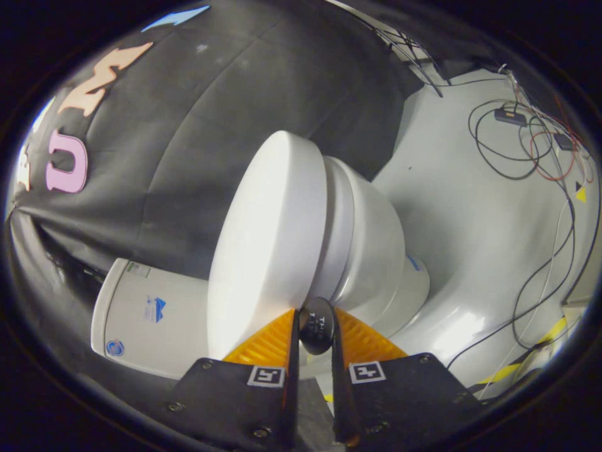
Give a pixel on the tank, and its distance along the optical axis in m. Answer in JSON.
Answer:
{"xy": [156, 314], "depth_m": 0.342}

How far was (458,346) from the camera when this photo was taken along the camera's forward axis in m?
0.20

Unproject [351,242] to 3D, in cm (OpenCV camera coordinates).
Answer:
(3.6, 1.3, 14.2)

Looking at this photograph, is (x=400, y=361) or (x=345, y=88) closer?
(x=400, y=361)

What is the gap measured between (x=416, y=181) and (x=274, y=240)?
18.31 inches

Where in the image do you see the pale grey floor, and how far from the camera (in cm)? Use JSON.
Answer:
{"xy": [469, 207], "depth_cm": 29.4}

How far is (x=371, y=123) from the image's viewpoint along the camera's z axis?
0.52 m

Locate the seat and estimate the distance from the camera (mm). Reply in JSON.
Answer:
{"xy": [341, 220], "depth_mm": 141}

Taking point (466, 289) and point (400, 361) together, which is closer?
point (400, 361)

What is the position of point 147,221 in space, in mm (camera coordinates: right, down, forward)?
(-500, -24, 531)

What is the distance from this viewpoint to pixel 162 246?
0.60 metres

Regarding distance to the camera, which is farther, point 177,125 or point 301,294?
point 177,125

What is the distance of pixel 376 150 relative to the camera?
575 mm

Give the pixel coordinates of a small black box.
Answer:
(509, 116)

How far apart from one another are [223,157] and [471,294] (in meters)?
0.65

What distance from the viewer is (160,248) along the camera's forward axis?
23.71 inches

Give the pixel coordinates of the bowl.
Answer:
[379,251]

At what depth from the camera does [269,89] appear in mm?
406

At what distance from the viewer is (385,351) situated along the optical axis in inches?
2.94

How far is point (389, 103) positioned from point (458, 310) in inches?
26.15

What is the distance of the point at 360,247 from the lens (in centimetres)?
14.0

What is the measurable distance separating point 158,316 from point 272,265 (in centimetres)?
43.3

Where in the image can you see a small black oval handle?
(316,326)
